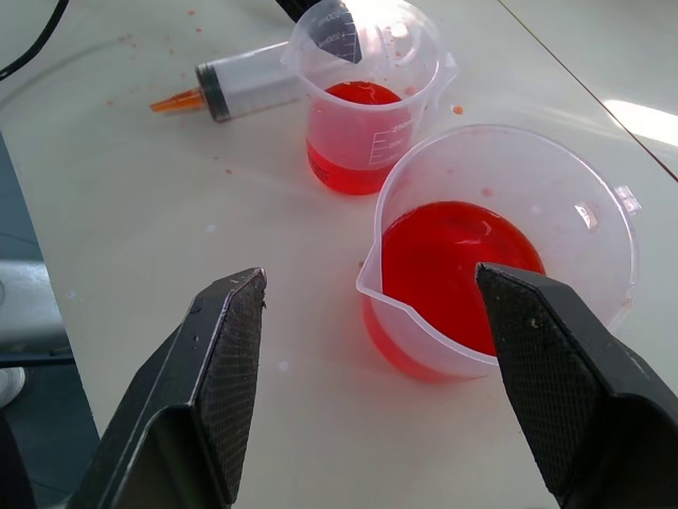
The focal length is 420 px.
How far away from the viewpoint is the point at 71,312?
0.771ft

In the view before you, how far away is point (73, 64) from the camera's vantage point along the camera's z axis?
0.986ft

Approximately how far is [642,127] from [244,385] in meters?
0.354

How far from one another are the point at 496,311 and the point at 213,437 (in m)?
0.064

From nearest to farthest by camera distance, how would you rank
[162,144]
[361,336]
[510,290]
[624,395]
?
1. [624,395]
2. [510,290]
3. [361,336]
4. [162,144]

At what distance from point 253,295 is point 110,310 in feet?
0.599

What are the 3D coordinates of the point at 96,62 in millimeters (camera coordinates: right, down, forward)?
(-173, -139, 303)

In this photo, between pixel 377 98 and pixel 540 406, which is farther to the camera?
pixel 377 98

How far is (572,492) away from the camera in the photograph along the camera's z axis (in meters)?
0.067

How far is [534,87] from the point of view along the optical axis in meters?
0.318

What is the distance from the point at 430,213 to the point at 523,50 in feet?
0.685

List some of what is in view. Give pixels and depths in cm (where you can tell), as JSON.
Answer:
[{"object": "syringe", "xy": [239, 89], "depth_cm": 27.8}, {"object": "larger spouted cup", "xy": [593, 228], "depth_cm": 18.2}, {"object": "desk", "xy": [128, 212]}, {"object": "smaller cup", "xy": [371, 97]}]

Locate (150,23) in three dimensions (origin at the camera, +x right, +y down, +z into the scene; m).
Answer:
(-0.140, -0.175, 0.319)

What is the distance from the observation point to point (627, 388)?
0.058m

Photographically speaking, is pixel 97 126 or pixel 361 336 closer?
pixel 361 336

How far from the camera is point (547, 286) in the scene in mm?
77

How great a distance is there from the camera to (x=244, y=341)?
0.264 feet

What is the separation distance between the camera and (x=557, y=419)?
0.068 meters
